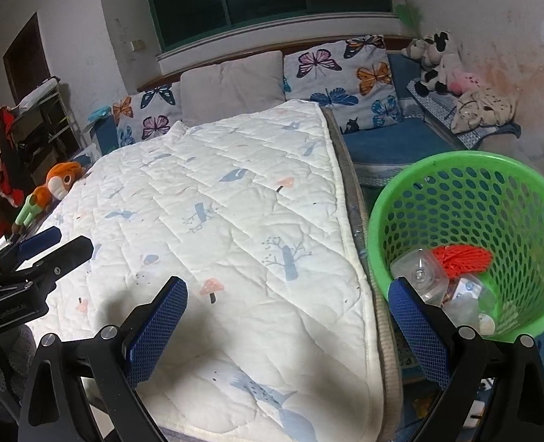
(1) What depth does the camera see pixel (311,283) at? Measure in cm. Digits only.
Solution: 22.8
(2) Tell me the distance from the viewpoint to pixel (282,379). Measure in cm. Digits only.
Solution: 16.9
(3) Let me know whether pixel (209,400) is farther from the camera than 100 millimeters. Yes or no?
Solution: Yes
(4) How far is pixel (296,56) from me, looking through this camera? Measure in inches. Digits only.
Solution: 40.3
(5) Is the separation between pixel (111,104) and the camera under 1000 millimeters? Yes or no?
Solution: No
